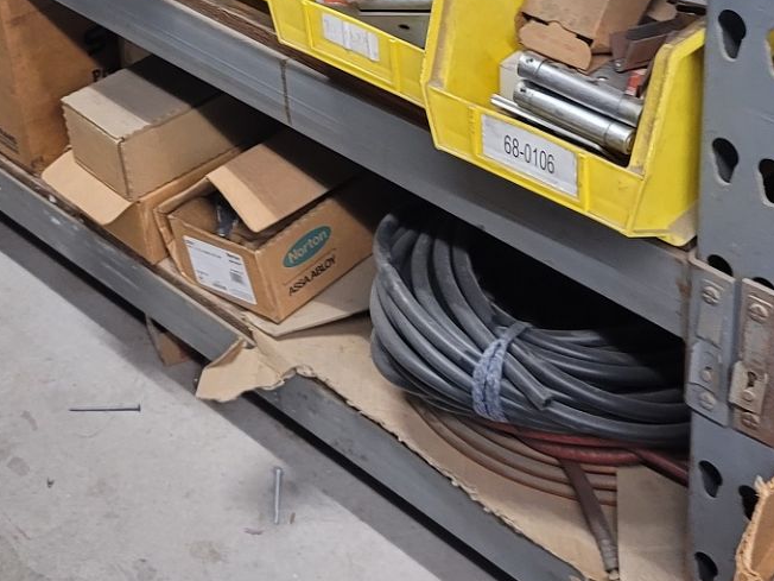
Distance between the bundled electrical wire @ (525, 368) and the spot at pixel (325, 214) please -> ~37 centimetres
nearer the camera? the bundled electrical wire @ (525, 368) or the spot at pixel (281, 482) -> the bundled electrical wire @ (525, 368)
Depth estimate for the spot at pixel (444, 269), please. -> ~197 centimetres
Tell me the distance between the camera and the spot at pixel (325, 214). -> ~214 centimetres
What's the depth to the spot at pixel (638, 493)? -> ~187 centimetres
